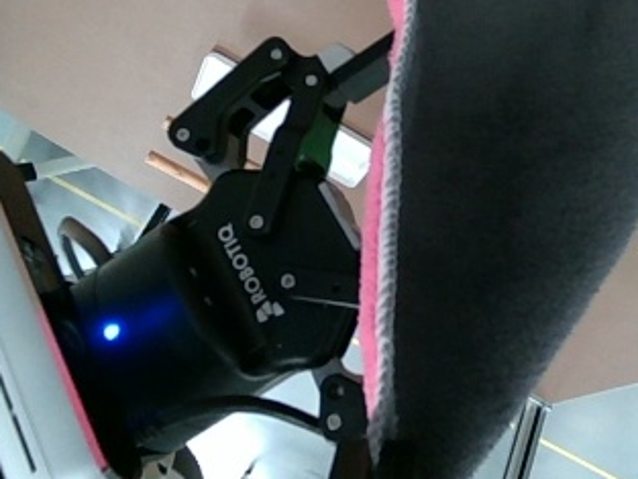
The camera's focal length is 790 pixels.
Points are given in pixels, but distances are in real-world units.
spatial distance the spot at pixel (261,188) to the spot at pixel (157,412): 90 millimeters
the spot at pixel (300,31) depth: 847 millimeters
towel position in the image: (592,74)
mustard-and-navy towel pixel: not found
